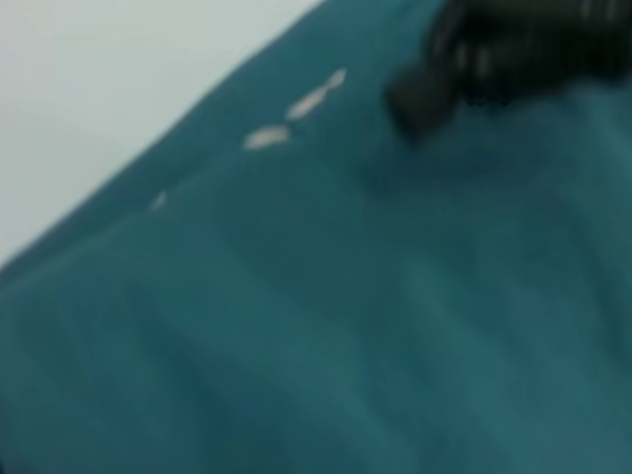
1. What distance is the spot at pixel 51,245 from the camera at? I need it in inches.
approx. 14.2in
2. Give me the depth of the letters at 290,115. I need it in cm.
approx. 43.5cm
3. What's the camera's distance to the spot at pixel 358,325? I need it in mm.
approx. 336mm
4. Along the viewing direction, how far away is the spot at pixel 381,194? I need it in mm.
approx. 396mm
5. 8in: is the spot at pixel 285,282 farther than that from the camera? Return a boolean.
true
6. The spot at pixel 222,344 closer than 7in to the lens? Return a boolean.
false
